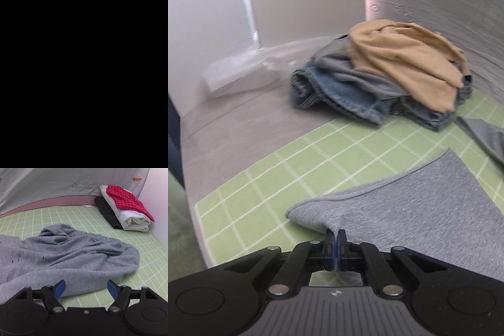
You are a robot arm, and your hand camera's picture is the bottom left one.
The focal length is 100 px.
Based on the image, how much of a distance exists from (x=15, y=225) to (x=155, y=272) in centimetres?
58.5

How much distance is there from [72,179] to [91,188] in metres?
0.134

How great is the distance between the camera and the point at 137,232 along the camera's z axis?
0.453 metres

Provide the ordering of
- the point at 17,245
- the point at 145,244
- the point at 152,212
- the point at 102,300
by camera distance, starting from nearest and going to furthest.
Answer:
1. the point at 102,300
2. the point at 17,245
3. the point at 145,244
4. the point at 152,212

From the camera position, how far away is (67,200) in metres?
0.497

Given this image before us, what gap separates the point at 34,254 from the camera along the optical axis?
21.3cm

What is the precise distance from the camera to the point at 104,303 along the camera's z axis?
0.185 metres

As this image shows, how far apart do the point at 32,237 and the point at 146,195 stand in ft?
2.261

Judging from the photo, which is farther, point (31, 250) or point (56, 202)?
point (56, 202)

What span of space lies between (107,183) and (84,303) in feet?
2.190

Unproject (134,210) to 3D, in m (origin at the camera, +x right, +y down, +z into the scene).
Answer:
(0.223, -0.189, 0.360)

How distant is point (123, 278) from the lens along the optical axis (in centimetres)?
23.6

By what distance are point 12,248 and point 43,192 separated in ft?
1.218

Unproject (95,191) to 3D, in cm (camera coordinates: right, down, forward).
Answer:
(7.5, -39.6, 53.4)

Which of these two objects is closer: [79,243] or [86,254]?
[86,254]

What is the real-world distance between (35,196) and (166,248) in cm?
79.7

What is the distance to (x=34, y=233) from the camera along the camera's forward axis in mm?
300

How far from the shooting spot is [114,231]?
1.318 ft

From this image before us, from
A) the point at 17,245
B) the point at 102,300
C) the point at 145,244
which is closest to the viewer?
the point at 102,300

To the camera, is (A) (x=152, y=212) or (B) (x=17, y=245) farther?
(A) (x=152, y=212)

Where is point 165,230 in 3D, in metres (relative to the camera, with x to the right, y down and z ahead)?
(0.474, -0.138, 0.408)

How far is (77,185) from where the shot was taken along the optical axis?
0.466 meters

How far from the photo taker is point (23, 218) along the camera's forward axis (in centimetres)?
36.2
